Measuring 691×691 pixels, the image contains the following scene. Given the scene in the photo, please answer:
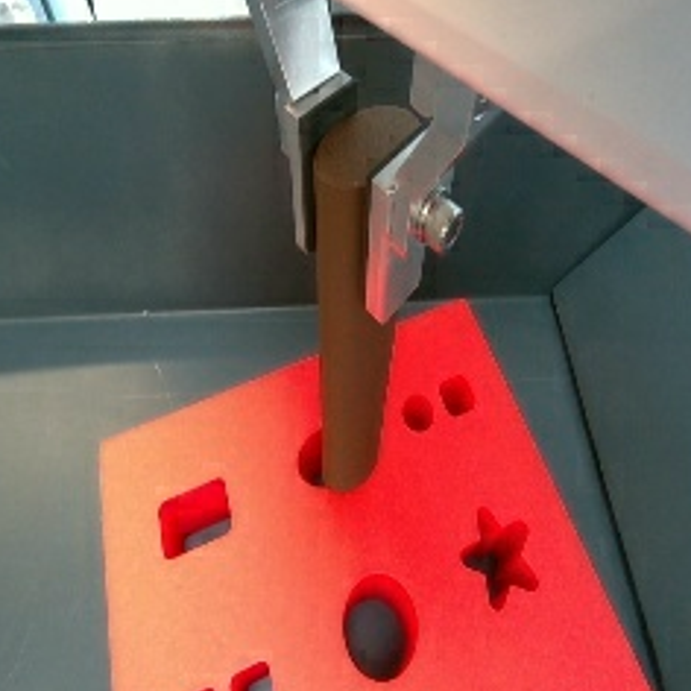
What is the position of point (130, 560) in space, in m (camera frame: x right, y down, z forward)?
(-0.107, 0.081, 0.224)

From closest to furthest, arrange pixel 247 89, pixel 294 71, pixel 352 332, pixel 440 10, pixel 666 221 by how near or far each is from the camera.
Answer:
pixel 440 10 → pixel 294 71 → pixel 352 332 → pixel 247 89 → pixel 666 221

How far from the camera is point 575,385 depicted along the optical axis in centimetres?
33.1

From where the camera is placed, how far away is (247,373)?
1.069ft

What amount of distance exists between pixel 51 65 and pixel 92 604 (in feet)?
0.752

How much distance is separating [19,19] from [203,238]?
0.498 feet

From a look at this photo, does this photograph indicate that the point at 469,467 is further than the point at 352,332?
Yes

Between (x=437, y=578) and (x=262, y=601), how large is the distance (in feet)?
0.283

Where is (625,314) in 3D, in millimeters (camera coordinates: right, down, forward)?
(189, -16, 311)

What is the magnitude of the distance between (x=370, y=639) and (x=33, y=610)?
0.194 meters

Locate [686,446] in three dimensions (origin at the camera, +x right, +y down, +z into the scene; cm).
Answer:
(19.8, 4.4, 26.8)

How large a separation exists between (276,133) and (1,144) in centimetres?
16.5

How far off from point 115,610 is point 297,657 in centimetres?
8.9

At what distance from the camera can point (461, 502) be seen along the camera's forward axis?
242mm

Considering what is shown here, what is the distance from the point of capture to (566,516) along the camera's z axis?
24.0 cm

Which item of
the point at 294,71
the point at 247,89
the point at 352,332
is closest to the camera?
the point at 294,71

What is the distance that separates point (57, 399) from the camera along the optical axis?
31.3 centimetres

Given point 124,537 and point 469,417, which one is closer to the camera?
point 124,537

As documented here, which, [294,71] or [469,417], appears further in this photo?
[469,417]

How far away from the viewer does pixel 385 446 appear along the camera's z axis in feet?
0.831

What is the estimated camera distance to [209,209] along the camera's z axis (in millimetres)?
297

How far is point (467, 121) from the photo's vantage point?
10.4 cm

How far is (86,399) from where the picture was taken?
31.3 centimetres
